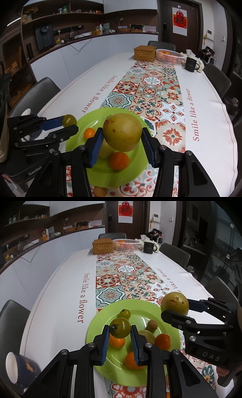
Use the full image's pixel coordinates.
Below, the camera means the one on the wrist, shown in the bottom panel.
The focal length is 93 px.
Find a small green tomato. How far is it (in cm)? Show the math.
Pixel: (120, 327)
Edges: (109, 328), (130, 328)
Size in pixels = 130 - 109 = 21 px
Physical size: about 2.6 cm
Depth = focal length * physical size / size in pixels = 93 * 2.6 / 21 = 11.5 cm
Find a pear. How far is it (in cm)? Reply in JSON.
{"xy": [174, 303], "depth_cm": 11.0}
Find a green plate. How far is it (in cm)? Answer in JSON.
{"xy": [96, 327], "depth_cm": 20.7}
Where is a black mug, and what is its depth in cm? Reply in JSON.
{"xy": [149, 247], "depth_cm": 62.5}
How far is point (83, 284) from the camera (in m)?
0.35
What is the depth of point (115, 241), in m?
0.69
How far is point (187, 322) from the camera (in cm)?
8.3
